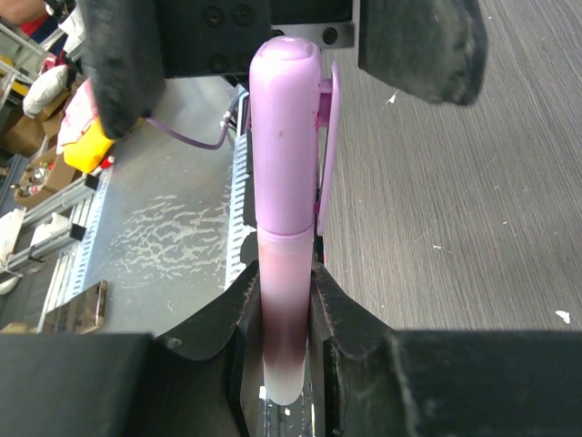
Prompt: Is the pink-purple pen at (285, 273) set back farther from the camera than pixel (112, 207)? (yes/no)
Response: no

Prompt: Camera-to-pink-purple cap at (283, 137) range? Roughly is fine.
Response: ~0.08 meters

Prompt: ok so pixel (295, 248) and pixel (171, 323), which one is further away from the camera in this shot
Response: pixel (171, 323)

